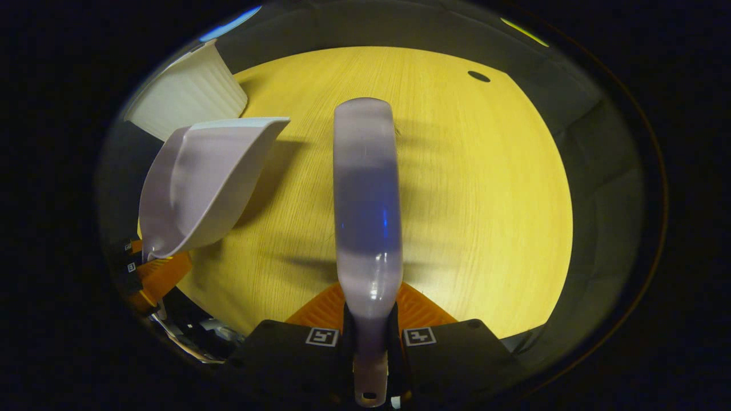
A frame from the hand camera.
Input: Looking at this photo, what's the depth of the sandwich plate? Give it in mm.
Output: No sandwich plate in this image
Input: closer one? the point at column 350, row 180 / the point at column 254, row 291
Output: point at column 350, row 180
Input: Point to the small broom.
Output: column 365, row 200
